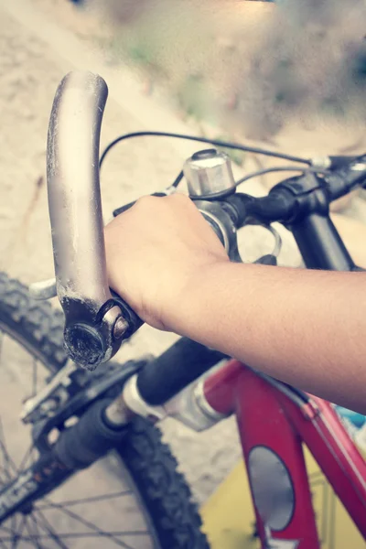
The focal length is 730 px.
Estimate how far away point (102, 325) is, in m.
0.414
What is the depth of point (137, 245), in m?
0.440
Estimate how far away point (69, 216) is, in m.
0.403
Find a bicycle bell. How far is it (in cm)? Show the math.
Pixel: (209, 174)
Edge pixels: (184, 163), (234, 185)
Apparent size = √((234 - 184)² + (185 - 163)²) = 55 px
True size ≈ 3.7 cm
Distance = focal length · true size / apparent size = 730 · 3.7 / 55 = 49.1 cm
